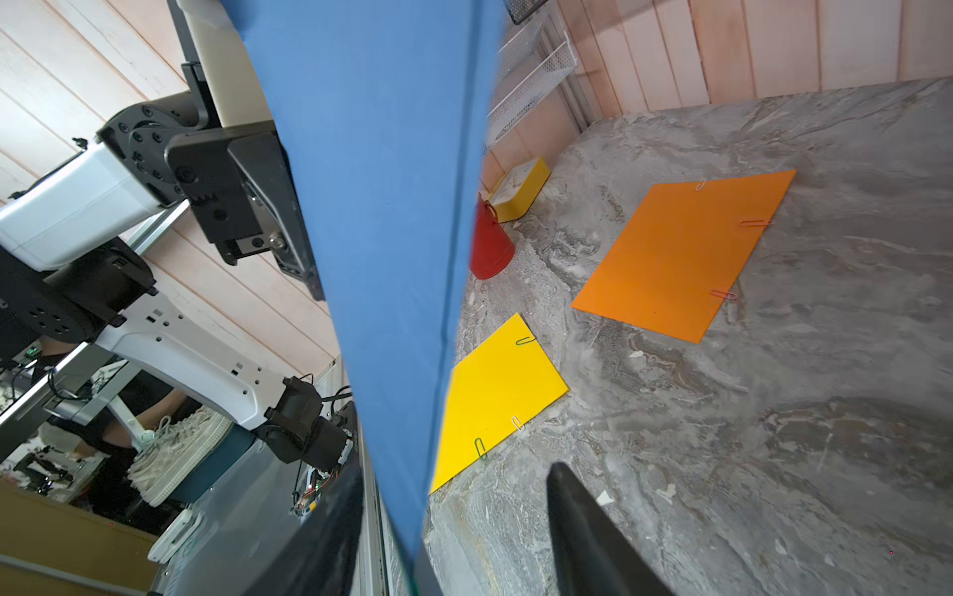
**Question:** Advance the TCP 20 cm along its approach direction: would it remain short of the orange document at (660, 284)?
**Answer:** Yes.

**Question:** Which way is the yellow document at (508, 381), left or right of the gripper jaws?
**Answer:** That's right.

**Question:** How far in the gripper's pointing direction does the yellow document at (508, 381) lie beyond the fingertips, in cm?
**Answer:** 26.9 cm more.

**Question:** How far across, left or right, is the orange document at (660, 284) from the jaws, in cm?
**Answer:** 22.2 cm right to line up with the orange document at (660, 284).

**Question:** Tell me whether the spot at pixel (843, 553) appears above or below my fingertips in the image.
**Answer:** In the image, the spot at pixel (843, 553) is below the fingertips.

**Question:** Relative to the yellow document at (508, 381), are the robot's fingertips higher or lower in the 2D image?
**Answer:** The robot's fingertips are lower in the 2D image.

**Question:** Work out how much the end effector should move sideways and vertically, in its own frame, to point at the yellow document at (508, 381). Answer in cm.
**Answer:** To center the yellow document at (508, 381) on the tool axis, the gripper moves 6.1 cm right and 19.3 cm down.

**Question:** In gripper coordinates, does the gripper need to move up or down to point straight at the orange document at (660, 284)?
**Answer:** To aim directly at the orange document at (660, 284), the end effector must shift, in its own frame, down.

